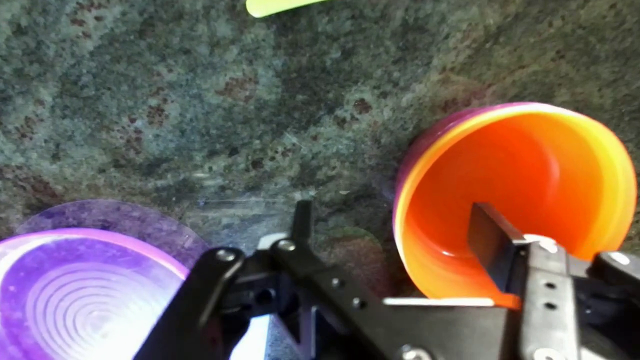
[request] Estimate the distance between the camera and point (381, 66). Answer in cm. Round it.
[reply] 21 cm.
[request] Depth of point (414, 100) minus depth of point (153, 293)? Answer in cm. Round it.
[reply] -4 cm.
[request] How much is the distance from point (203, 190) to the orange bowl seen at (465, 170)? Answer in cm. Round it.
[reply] 17 cm.
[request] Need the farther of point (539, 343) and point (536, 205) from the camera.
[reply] Point (536, 205).
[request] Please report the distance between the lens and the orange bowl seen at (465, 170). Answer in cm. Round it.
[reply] 23 cm.
